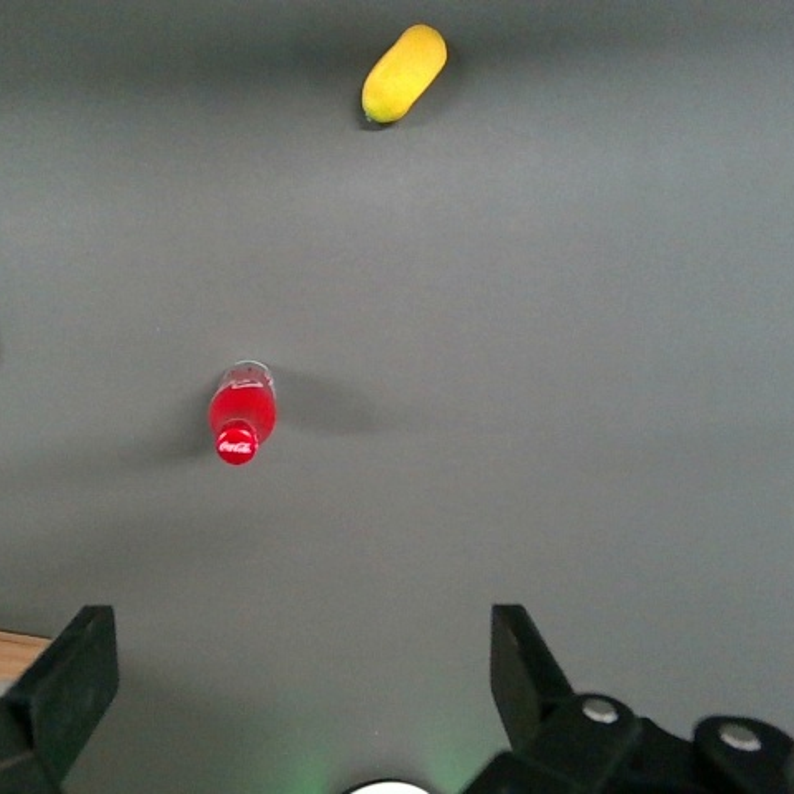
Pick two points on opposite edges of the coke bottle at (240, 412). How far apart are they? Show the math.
Real size ≈ 4.9 cm
Edges: (209, 412), (275, 412)
Size in the image = 275 - 209 = 66 px
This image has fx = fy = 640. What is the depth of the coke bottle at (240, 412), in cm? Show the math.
Depth = focal length · real size / size in the image = 640 · 4.9 / 66 = 47.5 cm
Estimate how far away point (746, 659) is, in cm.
73.6
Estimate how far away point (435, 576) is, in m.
0.667
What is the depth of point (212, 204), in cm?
56.3
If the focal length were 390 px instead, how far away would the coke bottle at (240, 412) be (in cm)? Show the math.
Depth = focal length · real size / size in the image = 390 · 4.9 / 66 = 29.0 cm
